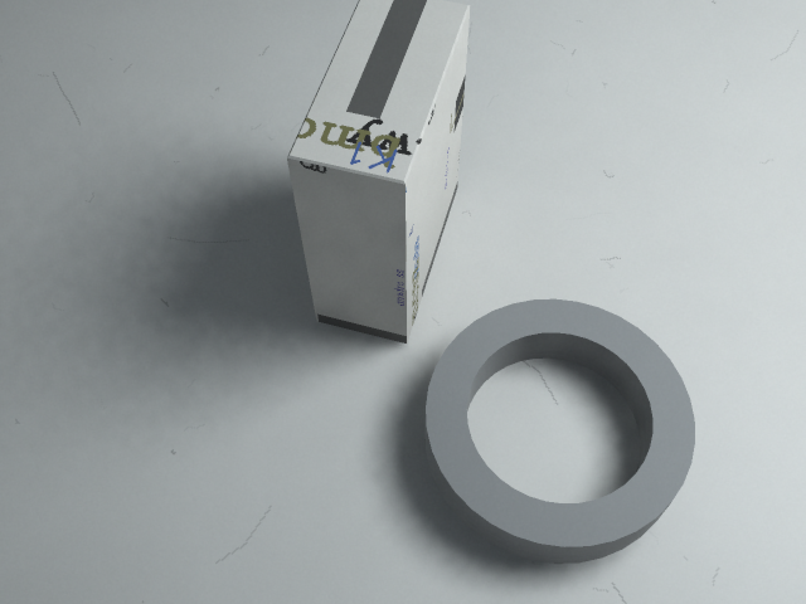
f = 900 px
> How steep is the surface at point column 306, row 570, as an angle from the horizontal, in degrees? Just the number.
0
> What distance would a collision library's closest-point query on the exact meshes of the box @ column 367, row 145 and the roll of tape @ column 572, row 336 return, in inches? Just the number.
0.9
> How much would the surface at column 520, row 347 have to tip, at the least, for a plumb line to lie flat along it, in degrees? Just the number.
0
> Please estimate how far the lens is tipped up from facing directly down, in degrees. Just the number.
31
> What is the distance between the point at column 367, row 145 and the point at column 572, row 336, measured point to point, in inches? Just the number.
5.2
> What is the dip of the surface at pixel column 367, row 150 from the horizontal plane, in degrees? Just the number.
0
